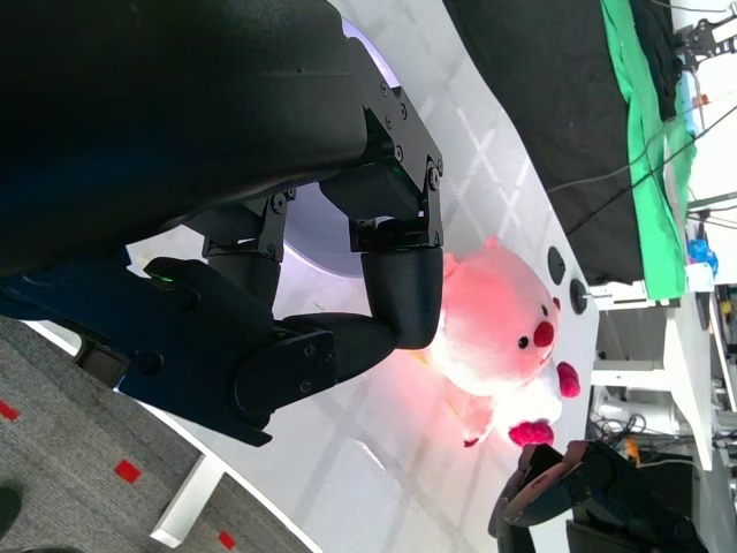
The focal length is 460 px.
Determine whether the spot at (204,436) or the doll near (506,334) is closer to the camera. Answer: spot at (204,436)
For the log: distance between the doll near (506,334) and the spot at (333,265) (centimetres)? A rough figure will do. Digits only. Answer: 15
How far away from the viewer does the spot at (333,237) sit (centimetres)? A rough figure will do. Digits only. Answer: 33
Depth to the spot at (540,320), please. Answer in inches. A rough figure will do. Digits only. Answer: 14
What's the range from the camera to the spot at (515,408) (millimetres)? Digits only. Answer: 440
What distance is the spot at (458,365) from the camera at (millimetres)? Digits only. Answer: 368
